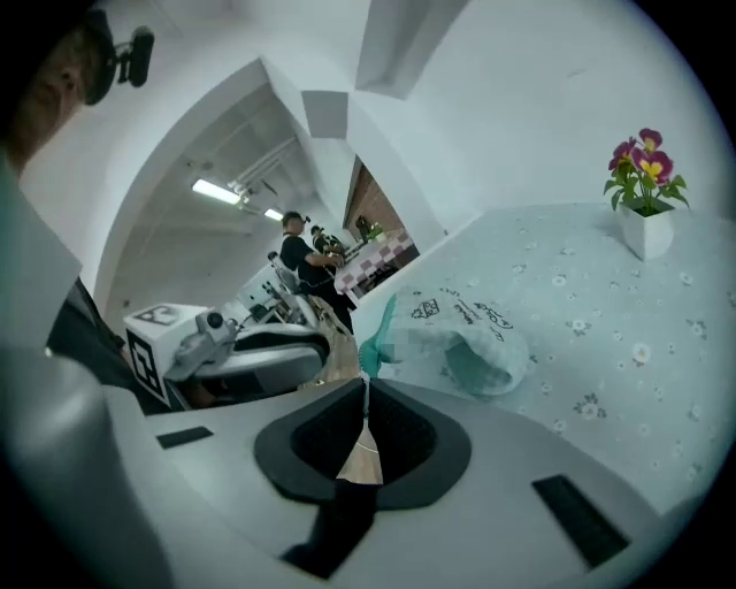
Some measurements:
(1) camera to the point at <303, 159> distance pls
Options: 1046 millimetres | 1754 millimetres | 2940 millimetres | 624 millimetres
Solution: 2940 millimetres
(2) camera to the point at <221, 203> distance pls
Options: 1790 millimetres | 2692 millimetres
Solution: 2692 millimetres
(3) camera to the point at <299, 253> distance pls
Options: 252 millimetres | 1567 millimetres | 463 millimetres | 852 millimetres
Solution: 1567 millimetres
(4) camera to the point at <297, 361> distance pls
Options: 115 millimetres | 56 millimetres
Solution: 115 millimetres
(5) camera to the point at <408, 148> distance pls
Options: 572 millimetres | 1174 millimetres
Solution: 572 millimetres
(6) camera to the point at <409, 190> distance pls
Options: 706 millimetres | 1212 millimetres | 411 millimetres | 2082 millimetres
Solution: 706 millimetres
